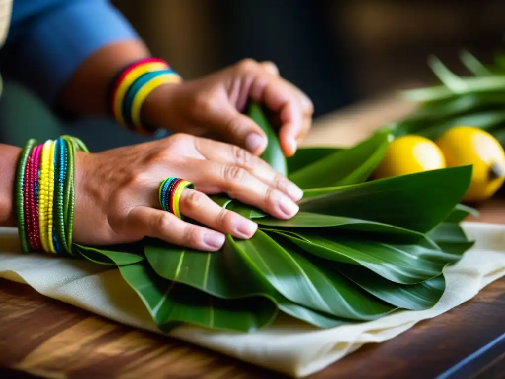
front-most of the yellow fruit @ [410, 157], the pile of leaves @ [311, 246]	the pile of leaves
the beaded bracelet @ [47, 195] depth	70.9 centimetres
range to the striped beaded ring @ [172, 194]	69.8 centimetres
distance camera to the large green leaf @ [225, 278]	64.6 centimetres
length (the striped beaded ring @ [172, 194])	2.7 centimetres
longest side of the beaded bracelet @ [47, 195]	8.6 centimetres
